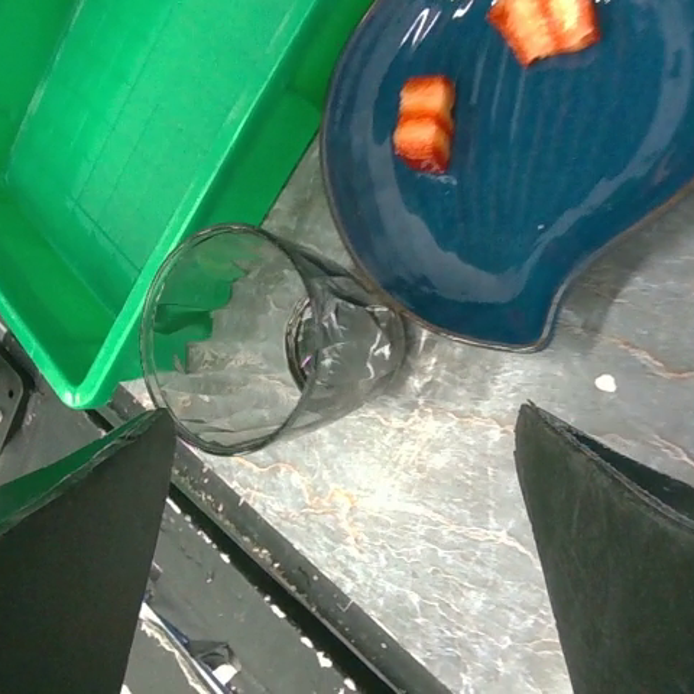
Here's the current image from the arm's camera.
Input: Q: how far are the fingertips from the dish seen at <596, 129>? (in cm) Reply in plain English.
Output: 16.4 centimeters, roughly.
Input: Q: how far are the fingertips from the green tray seen at <119, 114>? (in cm) Reply in plain English.
Output: 31.6 centimeters, roughly.
